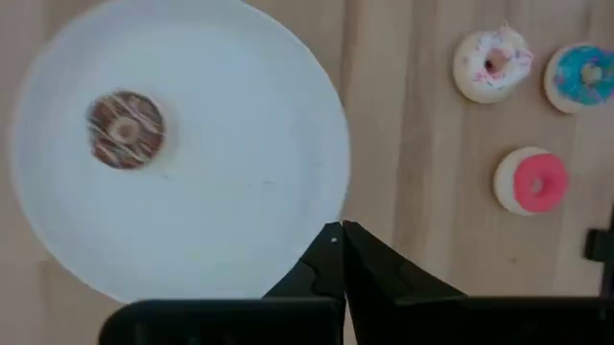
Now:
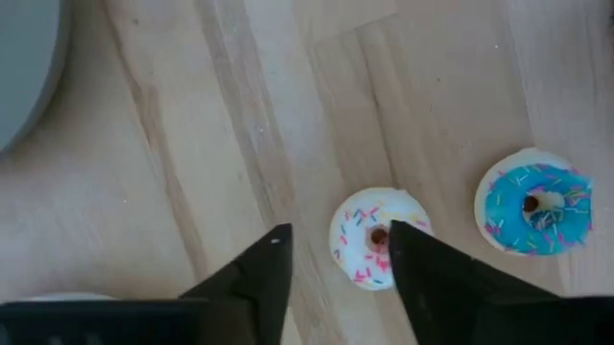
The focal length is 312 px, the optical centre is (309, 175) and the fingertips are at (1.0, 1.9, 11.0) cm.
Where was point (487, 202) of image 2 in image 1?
[562, 60]
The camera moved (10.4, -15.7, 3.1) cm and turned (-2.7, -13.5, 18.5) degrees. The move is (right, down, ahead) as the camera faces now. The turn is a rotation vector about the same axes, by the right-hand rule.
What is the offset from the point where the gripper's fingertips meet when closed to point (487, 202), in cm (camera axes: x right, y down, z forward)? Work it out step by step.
In image 1: (562, 60)
Lens distortion: small
Corrected for the turn = (562, 60) rotated by (2.7, 13.5, -18.5) degrees = (651, -99)
Disparity in y = -99 - 202 = -301 px
Pixels from centre = -99 - 175 = -274 px
Depth = (focal length × move down - pixels from centre × move ahead) / disparity = (312 × (-15.7) - (-274) × 3.1) / (-301) = (-4898.4 - (-849.4)) / (-301) = -4049 / (-301) = 13.5 cm
Right of the camera = (x - centre x) × depth / focal length = (487 - 309) × 13.5 / 312 = 7.7 cm
Down from the camera = (y - centre y) × depth / focal length = (202 - 175) × 13.5 / 312 = 1.2 cm
From the fingertips = (right, down, depth) - fingertips = (7.7, 1.2, 13.5) - (1.0, 1.9, 11.0) = (6.7, -0.7, 2.5) cm
Between the fingers? no
